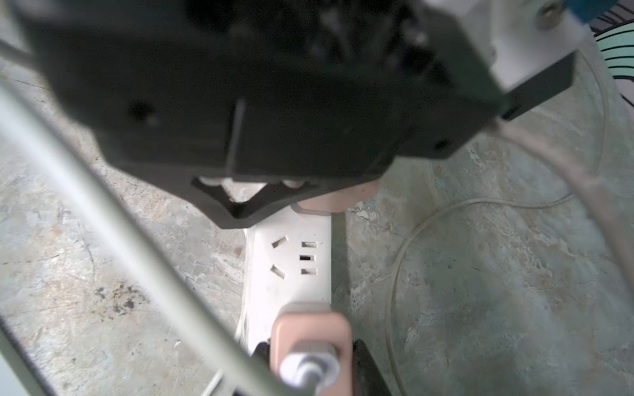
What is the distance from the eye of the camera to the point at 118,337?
127 millimetres

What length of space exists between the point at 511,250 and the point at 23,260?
296 millimetres

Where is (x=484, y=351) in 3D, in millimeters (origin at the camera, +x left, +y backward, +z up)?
(-107, -171, -92)

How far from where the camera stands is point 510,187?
209mm

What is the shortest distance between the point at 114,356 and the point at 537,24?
0.21 meters

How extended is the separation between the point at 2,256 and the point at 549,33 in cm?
24.5

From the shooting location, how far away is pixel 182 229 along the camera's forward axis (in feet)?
0.48

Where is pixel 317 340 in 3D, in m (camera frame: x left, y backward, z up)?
(0.000, -0.080, -0.041)

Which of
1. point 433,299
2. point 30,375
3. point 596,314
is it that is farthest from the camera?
point 596,314

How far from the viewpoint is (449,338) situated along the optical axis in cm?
16.8

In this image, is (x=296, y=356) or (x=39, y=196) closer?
(x=296, y=356)

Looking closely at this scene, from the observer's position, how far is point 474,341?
17.1 centimetres

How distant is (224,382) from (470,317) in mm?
155

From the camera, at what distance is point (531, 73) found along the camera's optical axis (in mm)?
87

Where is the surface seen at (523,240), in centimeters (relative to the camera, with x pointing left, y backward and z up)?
(-15.1, -20.0, -2.9)

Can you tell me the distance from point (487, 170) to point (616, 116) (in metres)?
0.17

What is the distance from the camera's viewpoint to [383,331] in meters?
0.16

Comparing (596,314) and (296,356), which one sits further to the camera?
(596,314)

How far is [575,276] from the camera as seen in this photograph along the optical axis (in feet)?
0.67

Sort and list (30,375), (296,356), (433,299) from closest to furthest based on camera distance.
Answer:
1. (296,356)
2. (30,375)
3. (433,299)

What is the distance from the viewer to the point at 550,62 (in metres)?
0.09

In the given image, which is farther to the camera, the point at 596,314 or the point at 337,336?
the point at 596,314

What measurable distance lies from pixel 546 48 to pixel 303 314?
0.358ft
